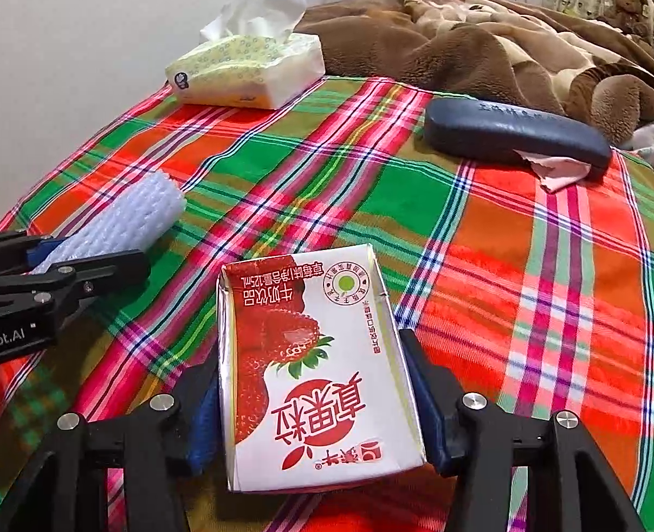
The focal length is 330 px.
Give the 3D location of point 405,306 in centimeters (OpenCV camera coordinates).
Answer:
(3.3, 1.7, 13.8)

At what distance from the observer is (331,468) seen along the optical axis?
0.07m

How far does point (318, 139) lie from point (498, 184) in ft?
0.41

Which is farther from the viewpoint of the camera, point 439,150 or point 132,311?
point 439,150

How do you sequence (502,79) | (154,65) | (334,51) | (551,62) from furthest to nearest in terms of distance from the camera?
(154,65)
(551,62)
(334,51)
(502,79)

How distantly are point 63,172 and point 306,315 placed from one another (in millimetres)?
322

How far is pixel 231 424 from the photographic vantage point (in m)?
0.08

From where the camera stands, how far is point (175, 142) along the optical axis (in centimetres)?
24.9

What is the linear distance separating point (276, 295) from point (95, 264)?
87 mm

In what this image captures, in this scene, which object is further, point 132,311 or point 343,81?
point 343,81

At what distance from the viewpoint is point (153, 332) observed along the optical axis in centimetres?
13.8

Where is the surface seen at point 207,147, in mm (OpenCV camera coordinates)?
(-92, -91, 234)

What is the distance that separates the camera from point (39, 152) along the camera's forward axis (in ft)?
2.20

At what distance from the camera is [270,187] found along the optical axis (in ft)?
0.63

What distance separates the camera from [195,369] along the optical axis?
8.7 cm

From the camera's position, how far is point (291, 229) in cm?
17.0

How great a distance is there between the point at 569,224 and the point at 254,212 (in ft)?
0.61
